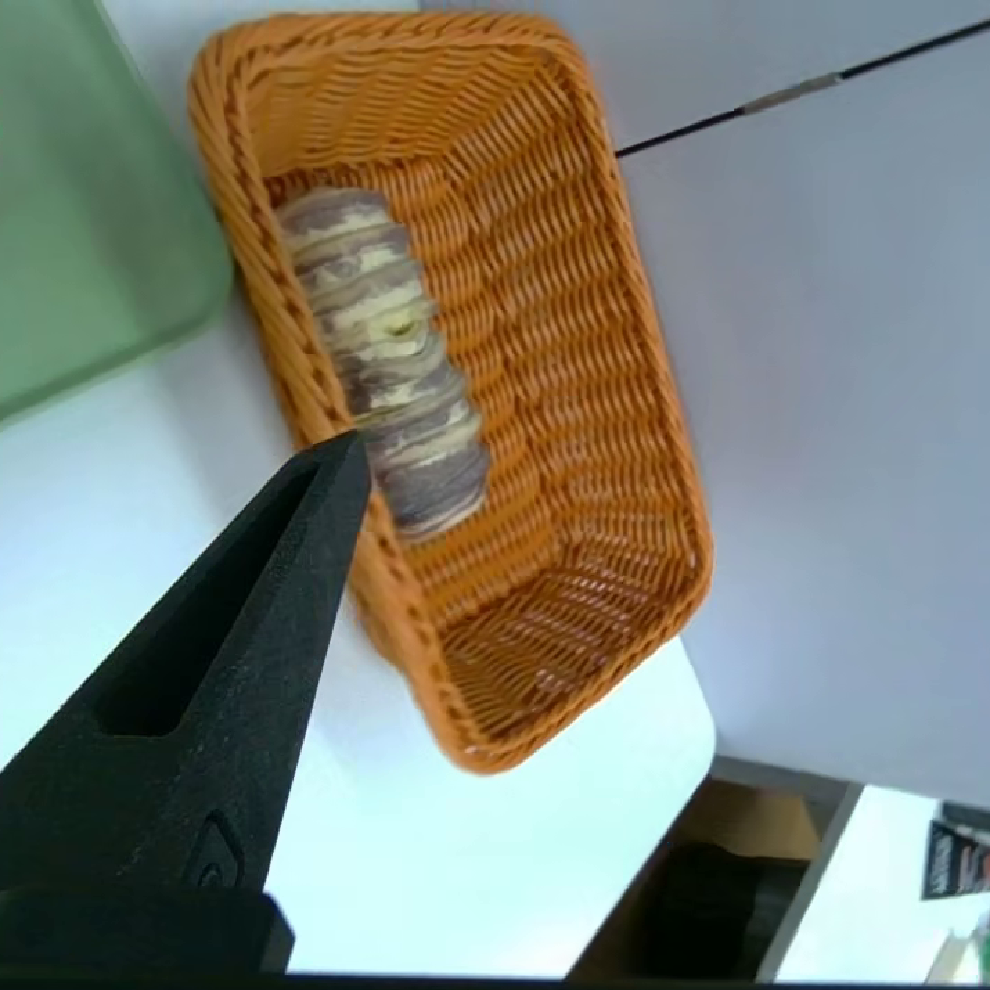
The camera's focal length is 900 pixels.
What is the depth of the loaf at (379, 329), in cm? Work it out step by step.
True span ≈ 15.0 cm
Edge pixels: (324, 187), (456, 525)
Span in the image = √((456 − 324)² + (525 − 187)²) = 363 px
Depth = focal length × true span / span in the image = 900 × 15.0 / 363 = 37.2 cm
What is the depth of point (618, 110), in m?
0.419
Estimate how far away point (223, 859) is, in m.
0.077
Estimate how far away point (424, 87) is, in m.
0.381
